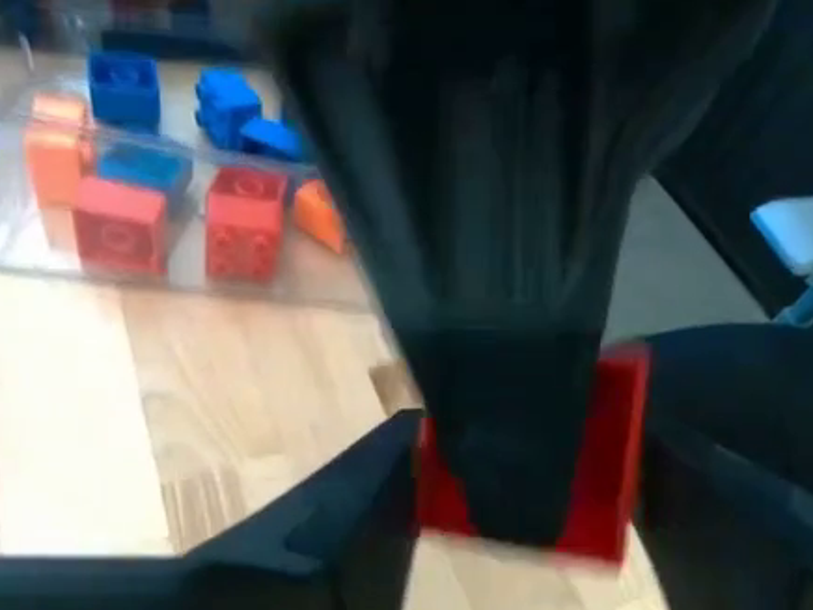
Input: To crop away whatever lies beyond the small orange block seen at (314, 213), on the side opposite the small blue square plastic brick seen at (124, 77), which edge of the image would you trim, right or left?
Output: right
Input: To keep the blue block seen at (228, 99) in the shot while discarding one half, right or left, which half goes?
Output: right
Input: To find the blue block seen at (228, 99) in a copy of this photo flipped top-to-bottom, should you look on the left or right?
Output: left
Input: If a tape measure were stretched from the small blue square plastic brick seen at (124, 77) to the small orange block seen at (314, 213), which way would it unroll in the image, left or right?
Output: right
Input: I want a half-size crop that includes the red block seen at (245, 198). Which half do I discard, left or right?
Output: right
